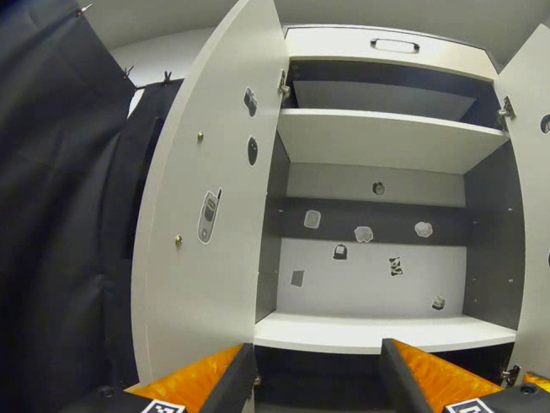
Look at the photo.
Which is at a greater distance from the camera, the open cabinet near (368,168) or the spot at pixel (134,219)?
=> the spot at pixel (134,219)
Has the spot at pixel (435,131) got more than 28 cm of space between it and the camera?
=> yes
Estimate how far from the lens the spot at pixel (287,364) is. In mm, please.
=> 586 mm
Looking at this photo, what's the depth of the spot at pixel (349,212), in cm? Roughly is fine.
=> 71 cm
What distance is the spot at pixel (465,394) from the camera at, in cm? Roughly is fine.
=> 6 cm
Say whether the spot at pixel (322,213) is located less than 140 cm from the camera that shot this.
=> yes
